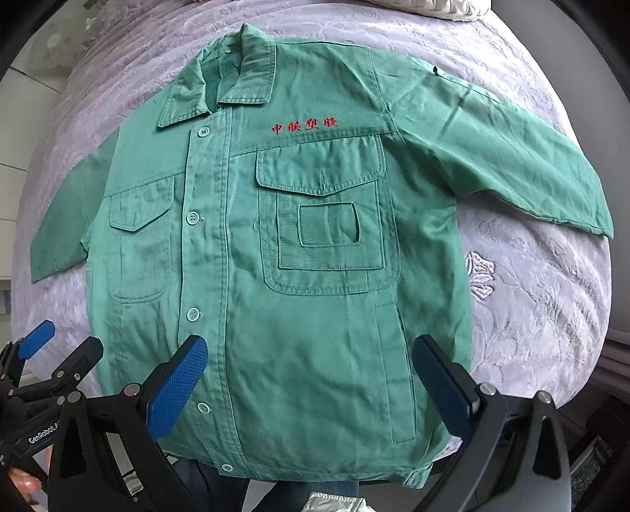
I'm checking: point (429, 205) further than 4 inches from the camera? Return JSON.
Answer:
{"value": true}
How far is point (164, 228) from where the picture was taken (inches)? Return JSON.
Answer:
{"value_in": 10.3}
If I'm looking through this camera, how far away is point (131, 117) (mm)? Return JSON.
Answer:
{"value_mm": 275}
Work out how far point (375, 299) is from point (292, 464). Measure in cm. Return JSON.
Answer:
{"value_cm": 19.7}
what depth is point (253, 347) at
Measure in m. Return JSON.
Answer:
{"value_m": 0.212}
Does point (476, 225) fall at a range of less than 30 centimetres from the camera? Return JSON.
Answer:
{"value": true}
